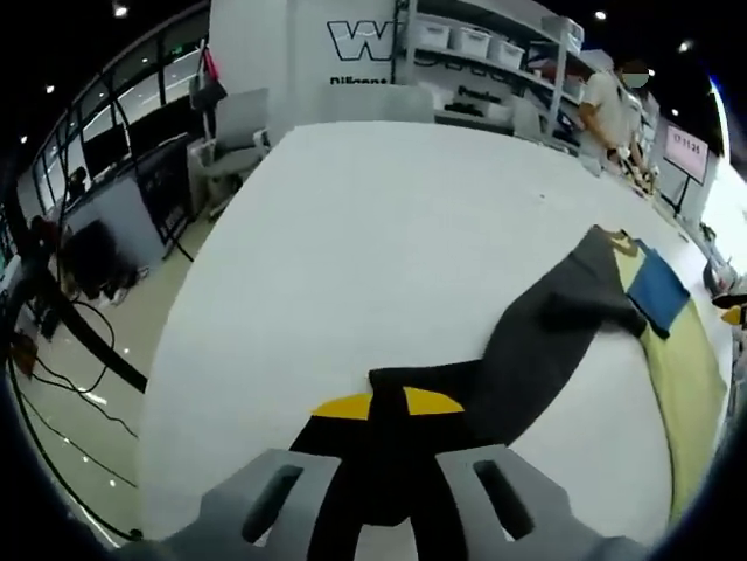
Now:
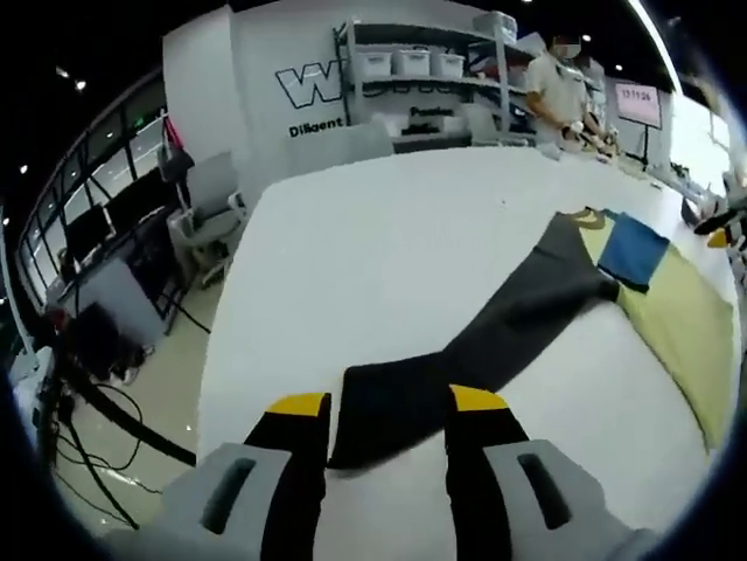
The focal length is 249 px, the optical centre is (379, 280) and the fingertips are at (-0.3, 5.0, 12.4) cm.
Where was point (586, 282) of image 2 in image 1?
[616, 307]
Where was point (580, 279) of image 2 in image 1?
[611, 302]
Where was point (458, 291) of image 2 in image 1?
[485, 277]
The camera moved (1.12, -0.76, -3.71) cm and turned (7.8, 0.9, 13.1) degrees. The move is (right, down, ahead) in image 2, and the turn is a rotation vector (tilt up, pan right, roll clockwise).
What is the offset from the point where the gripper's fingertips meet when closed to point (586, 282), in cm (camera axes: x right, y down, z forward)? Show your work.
Same point in image 1: (616, 307)
Lens distortion: too large to triangulate
Depth by eye: about 19.6 cm
Right of the camera: about 22.1 cm
Down from the camera: about 0.2 cm
Offset = (right, down, depth) - fingertips = (22.1, 0.2, 19.6) - (-0.3, 5.0, 12.4) = (22.4, -4.8, 7.2) cm
Is that point where the fingertips would close? no
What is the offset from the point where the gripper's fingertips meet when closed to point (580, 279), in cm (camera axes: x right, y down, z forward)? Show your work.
Same point in image 1: (611, 302)
Lens distortion: too large to triangulate
Depth by eye: about 20.2 cm
Right of the camera: about 21.7 cm
Down from the camera: about -0.1 cm
Offset = (right, down, depth) - fingertips = (21.7, -0.1, 20.2) - (-0.3, 5.0, 12.4) = (22.0, -5.1, 7.8) cm
Is that point where the fingertips would close? no
